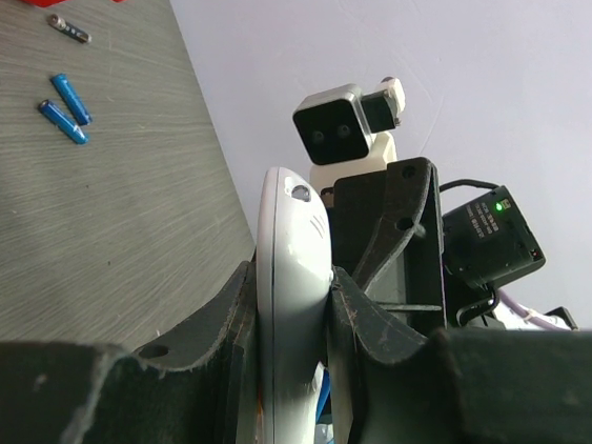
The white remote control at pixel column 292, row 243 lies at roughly 10 cm from the camera.
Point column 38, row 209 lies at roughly 28 cm from the camera.
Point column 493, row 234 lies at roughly 26 cm from the camera.
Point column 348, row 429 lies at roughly 8 cm from the camera.
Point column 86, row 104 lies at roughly 37 cm from the camera.
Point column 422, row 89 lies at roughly 66 cm from the camera.
